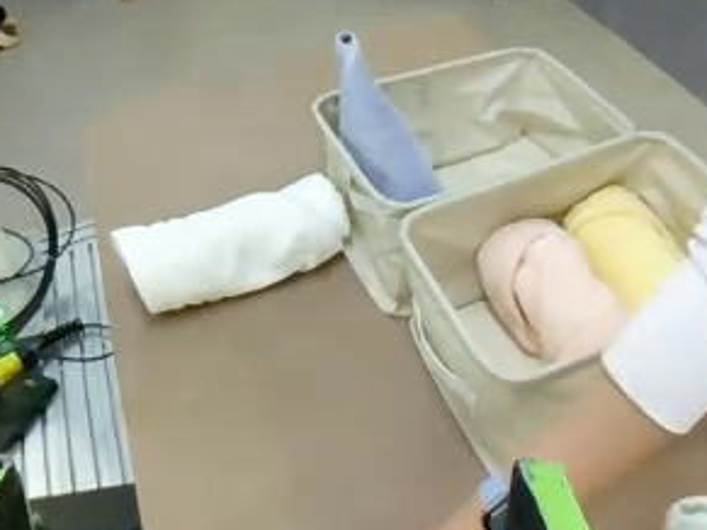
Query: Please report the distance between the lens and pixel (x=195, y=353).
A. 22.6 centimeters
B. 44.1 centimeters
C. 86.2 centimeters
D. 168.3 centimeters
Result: C
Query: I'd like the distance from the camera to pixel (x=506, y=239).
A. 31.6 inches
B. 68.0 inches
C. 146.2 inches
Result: A
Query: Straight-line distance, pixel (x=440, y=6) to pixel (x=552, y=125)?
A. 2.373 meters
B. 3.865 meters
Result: A
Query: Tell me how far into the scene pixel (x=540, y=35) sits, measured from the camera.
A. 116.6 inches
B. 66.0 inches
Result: A
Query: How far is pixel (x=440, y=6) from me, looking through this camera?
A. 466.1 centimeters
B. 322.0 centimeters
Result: B
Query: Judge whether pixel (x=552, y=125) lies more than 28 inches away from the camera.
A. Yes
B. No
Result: A
